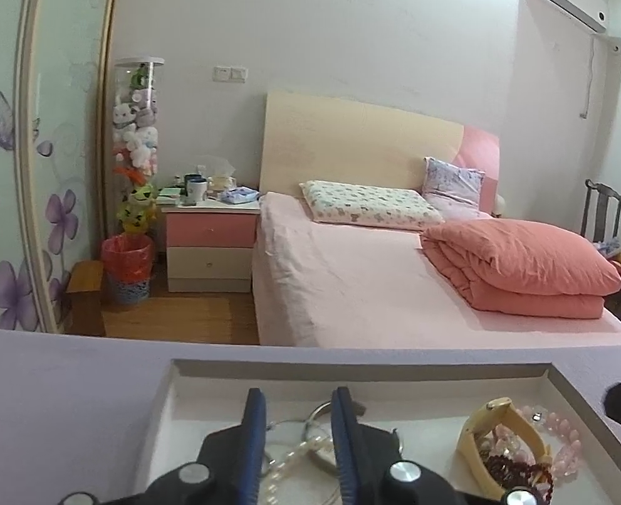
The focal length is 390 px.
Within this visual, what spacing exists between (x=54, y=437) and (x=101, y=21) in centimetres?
210.1

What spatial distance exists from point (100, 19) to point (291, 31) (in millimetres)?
1018

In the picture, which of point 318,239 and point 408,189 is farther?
point 408,189

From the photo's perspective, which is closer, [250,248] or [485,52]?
[250,248]

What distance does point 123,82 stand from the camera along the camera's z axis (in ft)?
5.433

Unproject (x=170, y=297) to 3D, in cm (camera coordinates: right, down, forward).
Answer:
(-70.1, 21.1, 183.9)

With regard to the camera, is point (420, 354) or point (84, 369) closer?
point (84, 369)

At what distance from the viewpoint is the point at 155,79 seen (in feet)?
5.969

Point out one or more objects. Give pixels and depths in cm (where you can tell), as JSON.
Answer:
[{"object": "pink bead bracelet", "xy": [566, 443]}, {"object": "pink bed", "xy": [363, 287], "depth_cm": 120.1}, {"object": "shallow white tray", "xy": [363, 373], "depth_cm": 26.7}, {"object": "silver bangle", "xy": [320, 414]}, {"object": "bedside cabinet", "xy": [210, 248], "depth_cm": 184.1}, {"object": "dark red bead bracelet", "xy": [514, 468]}]

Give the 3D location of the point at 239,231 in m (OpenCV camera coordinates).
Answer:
(-0.338, -0.106, 1.836)

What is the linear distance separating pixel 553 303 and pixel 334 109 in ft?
4.815

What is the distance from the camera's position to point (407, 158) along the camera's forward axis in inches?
85.63

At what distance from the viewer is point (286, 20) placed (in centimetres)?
184.8

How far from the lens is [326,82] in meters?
2.017

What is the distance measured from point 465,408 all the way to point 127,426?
25.5 centimetres

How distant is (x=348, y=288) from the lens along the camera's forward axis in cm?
117.6

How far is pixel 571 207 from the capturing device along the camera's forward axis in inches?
104.10

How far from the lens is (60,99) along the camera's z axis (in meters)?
1.270
